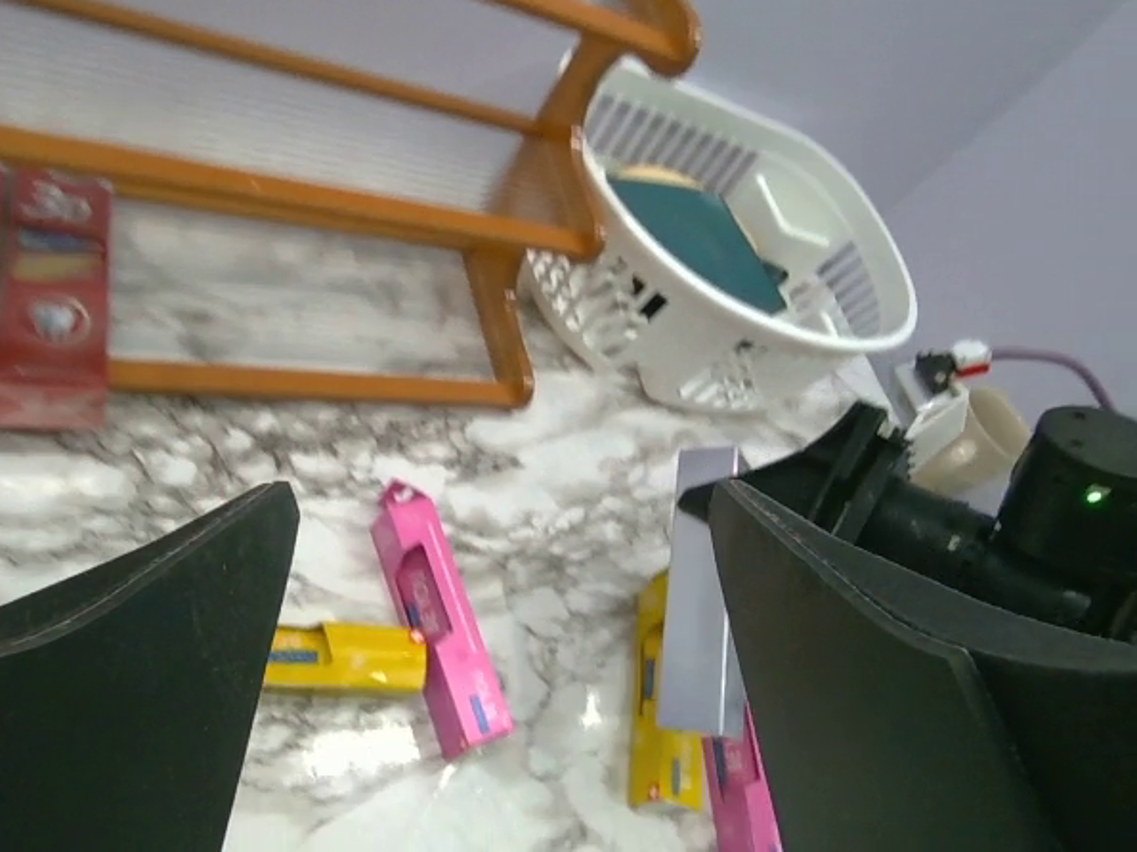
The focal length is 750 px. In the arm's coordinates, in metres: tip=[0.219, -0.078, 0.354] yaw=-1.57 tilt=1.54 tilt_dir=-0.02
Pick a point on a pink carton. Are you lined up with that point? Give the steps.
Pink carton: pixel (463, 694)
Spot straight below the gripper: (216, 796)
Gap right in the picture ≈ 0.121 m
Gap up in the picture ≈ 0.059 m
Picture right, in the arm's axes = (cos(yaw), sin(yaw)) = (cos(-1.57), sin(-1.57)) = (0.001, -1.000)
Picture up, in the arm's axes = (-sin(yaw), cos(yaw)) = (1.000, 0.001)
Move = gap right * picture right + gap up * picture up = 0.121 * (0.001, -1.000) + 0.059 * (1.000, 0.001) = (0.059, -0.121) m
Goal = tip + move = (0.219, -0.078) + (0.059, -0.121) = (0.278, -0.199) m
Length of the move = sqrt(0.059^2 + (-0.121)^2) = 0.135 m
Lined up (within 0.02 m)? 0.135 >= 0.02, so no
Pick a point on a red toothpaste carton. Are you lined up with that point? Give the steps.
Red toothpaste carton: pixel (52, 327)
Spot straight below the gripper: (216, 796)
Gap right in the picture ≈ -0.153 m
Gap up in the picture ≈ 0.215 m
Picture right, in the arm's axes = (cos(yaw), sin(yaw)) = (cos(-1.57), sin(-1.57)) = (0.001, -1.000)
Picture up, in the arm's axes = (-sin(yaw), cos(yaw)) = (1.000, 0.001)
Move = gap right * picture right + gap up * picture up = -0.153 * (0.001, -1.000) + 0.215 * (1.000, 0.001) = (0.215, 0.153) m
Goal = tip + move = (0.219, -0.078) + (0.215, 0.153) = (0.434, 0.075) m
Length of the move = sqrt(0.215^2 + 0.153^2) = 0.264 m
Lined up (within 0.02 m)? 0.264 >= 0.02, so no
